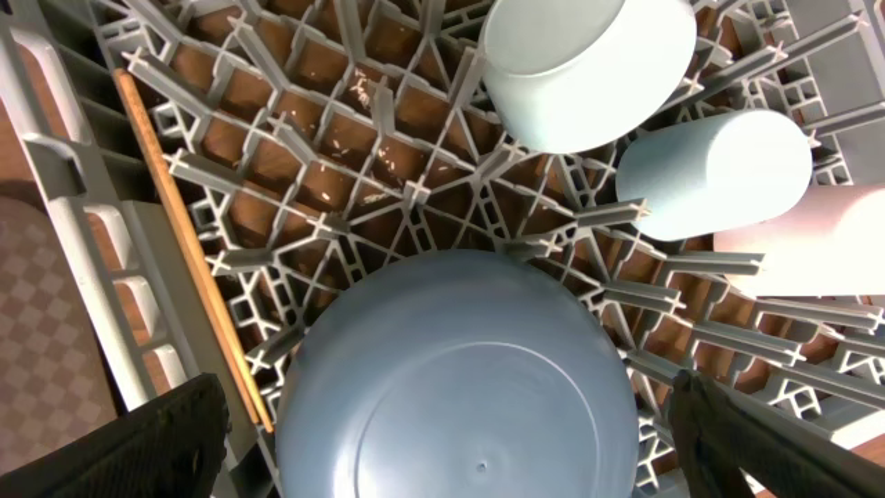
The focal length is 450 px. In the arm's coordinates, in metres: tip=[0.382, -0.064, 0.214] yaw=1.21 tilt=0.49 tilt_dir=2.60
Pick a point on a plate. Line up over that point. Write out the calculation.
Plate: pixel (457, 388)
Going straight down, the gripper lands at: (416, 336)
Gap right in the picture ≈ 0.018 m
Gap up in the picture ≈ -0.023 m
Picture right, in the arm's axes = (cos(yaw), sin(yaw)) = (cos(1.21), sin(1.21)) = (0.353, 0.936)
Picture up, in the arm's axes = (-sin(yaw), cos(yaw)) = (-0.936, 0.353)
Move = gap right × picture right + gap up × picture up = 0.018 × (0.353, 0.936) + (-0.023) × (-0.936, 0.353) = (0.028, 0.009) m
Goal = tip + move = (0.382, -0.064) + (0.028, 0.009) = (0.410, -0.055) m
Length of the move = √(0.028² + 0.009²) = 0.029 m
Already lined up (within 0.02 m)? 0.029 ≥ 0.02, so no
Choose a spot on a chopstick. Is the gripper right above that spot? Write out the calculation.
Chopstick: pixel (187, 249)
Going straight down, the gripper lands at: (416, 336)
Gap right in the picture ≈ -0.142 m
Gap up in the picture ≈ 0.044 m
Picture right, in the arm's axes = (cos(yaw), sin(yaw)) = (cos(1.21), sin(1.21)) = (0.353, 0.936)
Picture up, in the arm's axes = (-sin(yaw), cos(yaw)) = (-0.936, 0.353)
Move = gap right × picture right + gap up × picture up = -0.142 × (0.353, 0.936) + 0.044 × (-0.936, 0.353) = (-0.091, -0.117) m
Goal = tip + move = (0.382, -0.064) + (-0.091, -0.117) = (0.291, -0.181) m
Length of the move = √((-0.091)² + (-0.117)²) = 0.148 m
Lined up (within 0.02 m)? 0.148 ≥ 0.02, so no
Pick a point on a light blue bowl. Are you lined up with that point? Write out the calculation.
Light blue bowl: pixel (588, 69)
Going straight down, the gripper lands at: (416, 336)
Gap right in the picture ≈ 0.083 m
Gap up in the picture ≈ 0.129 m
Picture right, in the arm's axes = (cos(yaw), sin(yaw)) = (cos(1.21), sin(1.21)) = (0.353, 0.936)
Picture up, in the arm's axes = (-sin(yaw), cos(yaw)) = (-0.936, 0.353)
Move = gap right × picture right + gap up × picture up = 0.083 × (0.353, 0.936) + 0.129 × (-0.936, 0.353) = (-0.091, 0.123) m
Goal = tip + move = (0.382, -0.064) + (-0.091, 0.123) = (0.291, 0.059) m
Length of the move = √((-0.091)² + 0.123²) = 0.153 m
Lined up (within 0.02 m)? 0.153 ≥ 0.02, so no
